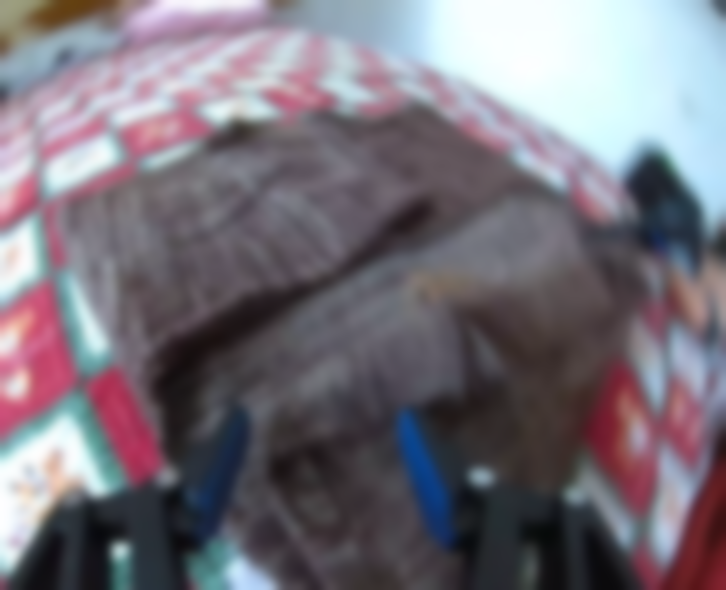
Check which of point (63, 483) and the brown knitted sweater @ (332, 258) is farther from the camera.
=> The brown knitted sweater @ (332, 258) is further.
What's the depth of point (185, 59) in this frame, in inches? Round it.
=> The depth is 22in.
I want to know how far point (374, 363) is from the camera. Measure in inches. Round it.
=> The depth is 6in.
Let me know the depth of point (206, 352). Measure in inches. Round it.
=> It's about 5in away.
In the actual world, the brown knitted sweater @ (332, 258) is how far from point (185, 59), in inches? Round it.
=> Roughly 29in.
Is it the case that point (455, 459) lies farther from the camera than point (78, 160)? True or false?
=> False.
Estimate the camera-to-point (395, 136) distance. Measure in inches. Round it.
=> That's 13in.
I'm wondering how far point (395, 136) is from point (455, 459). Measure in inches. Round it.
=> Somewhere around 13in.
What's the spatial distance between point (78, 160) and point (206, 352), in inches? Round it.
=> About 11in.
